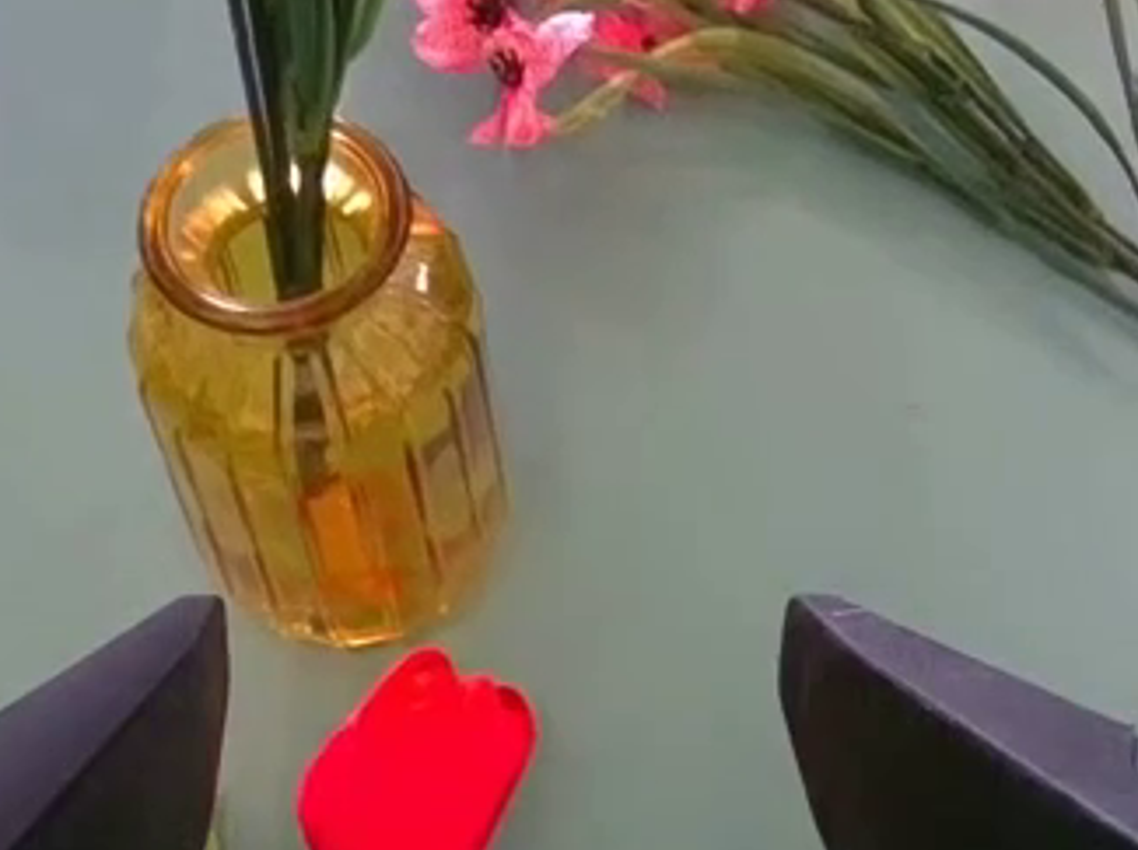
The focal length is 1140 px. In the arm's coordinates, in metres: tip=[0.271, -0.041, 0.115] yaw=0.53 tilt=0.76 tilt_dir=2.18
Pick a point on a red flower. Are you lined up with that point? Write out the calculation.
Red flower: pixel (414, 778)
Where the gripper would land if lowered straight down: (524, 806)
Error right in the picture ≈ -0.020 m
Error up in the picture ≈ 0.003 m
Picture right, in the arm's axes = (cos(yaw), sin(yaw)) = (cos(0.53), sin(0.53)) = (0.863, 0.506)
Picture up, in the arm's axes = (-sin(yaw), cos(yaw)) = (-0.506, 0.863)
Move = error right × picture right + error up × picture up = -0.020 × (0.863, 0.506) + 0.003 × (-0.506, 0.863) = (-0.019, -0.008) m
Goal = tip + move = (0.271, -0.041) + (-0.019, -0.008) = (0.252, -0.049) m
Distance to move = √((-0.019)² + (-0.008)²) = 0.021 m
Lined up (within 0.02 m)? 0.021 ≥ 0.02, so no
